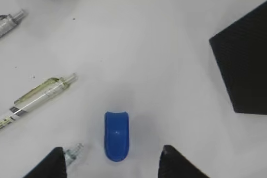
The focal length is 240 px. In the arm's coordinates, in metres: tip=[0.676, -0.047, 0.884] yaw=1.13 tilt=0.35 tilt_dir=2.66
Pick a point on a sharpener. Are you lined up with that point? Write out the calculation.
Sharpener: pixel (117, 134)
Spot straight below the gripper: (108, 129)
Gap right in the image ≈ 0.007 m
Gap up in the image ≈ -0.003 m
Image right, in the arm's axes = (cos(yaw), sin(yaw)) = (cos(1.13), sin(1.13)) = (0.427, 0.904)
Image up, in the arm's axes = (-sin(yaw), cos(yaw)) = (-0.904, 0.427)
Move = gap right * image right + gap up * image up = 0.007 * (0.427, 0.904) + (-0.003) * (-0.904, 0.427) = (0.006, 0.005) m
Goal = tip + move = (0.676, -0.047) + (0.006, 0.005) = (0.682, -0.042) m
Length of the move = sqrt(0.006^2 + 0.005^2) = 0.008 m
Lined up (within 0.02 m)? 0.008 < 0.02, so yes
